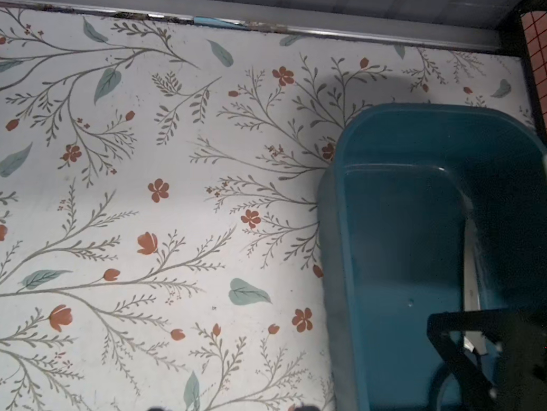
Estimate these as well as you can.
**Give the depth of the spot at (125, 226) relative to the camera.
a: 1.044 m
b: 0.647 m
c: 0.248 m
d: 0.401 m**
c

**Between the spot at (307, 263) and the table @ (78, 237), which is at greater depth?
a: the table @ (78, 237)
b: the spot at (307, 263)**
b

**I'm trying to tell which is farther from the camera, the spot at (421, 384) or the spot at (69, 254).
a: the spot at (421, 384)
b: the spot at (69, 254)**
a

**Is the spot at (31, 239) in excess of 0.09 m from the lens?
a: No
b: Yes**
b

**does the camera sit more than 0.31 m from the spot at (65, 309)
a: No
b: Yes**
a

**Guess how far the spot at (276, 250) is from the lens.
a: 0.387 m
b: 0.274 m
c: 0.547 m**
b

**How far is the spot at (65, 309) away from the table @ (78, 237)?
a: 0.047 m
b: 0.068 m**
a

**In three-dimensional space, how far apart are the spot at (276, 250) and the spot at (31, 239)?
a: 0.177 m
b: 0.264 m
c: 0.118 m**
a

